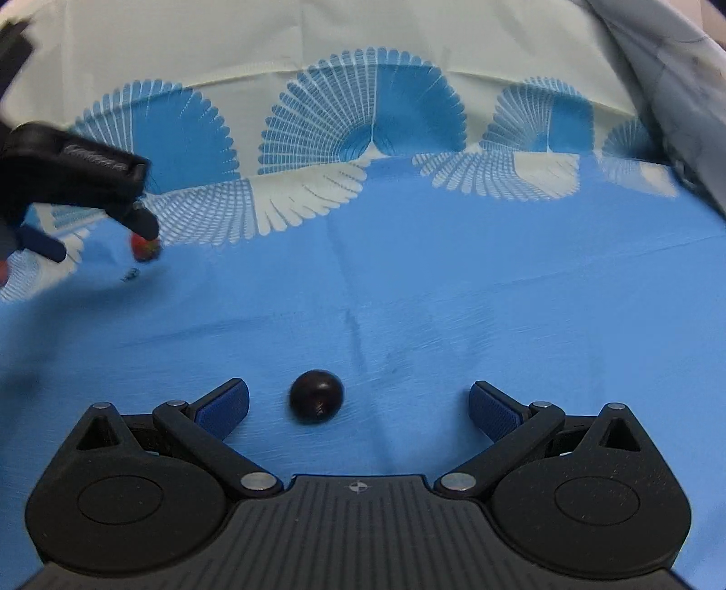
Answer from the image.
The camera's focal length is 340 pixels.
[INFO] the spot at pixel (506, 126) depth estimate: 40cm
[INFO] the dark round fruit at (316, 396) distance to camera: 14cm
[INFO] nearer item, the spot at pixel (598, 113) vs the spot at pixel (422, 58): The spot at pixel (422, 58)
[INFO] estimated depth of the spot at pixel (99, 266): 26cm
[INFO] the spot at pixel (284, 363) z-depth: 17cm
